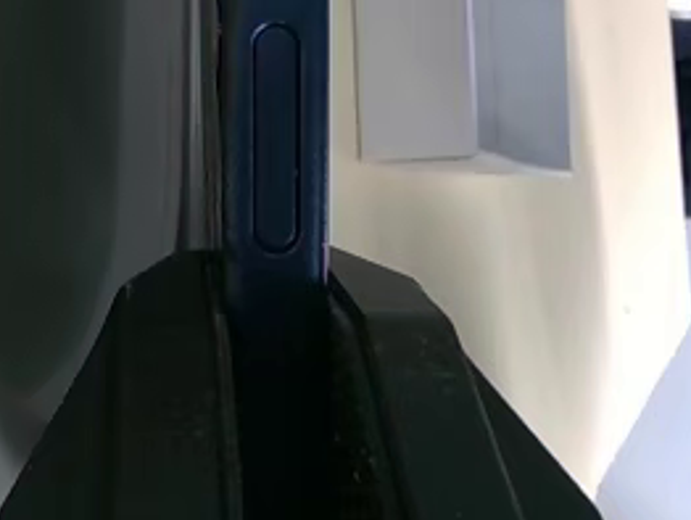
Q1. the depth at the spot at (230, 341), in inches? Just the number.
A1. 3.1

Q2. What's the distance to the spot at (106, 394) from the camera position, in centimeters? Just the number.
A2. 6.8

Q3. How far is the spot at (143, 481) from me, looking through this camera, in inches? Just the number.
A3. 2.5

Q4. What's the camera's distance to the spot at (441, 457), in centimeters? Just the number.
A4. 6.7

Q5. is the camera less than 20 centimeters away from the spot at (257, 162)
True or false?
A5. True.

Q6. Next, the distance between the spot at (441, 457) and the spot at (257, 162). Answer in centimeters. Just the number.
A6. 2.6

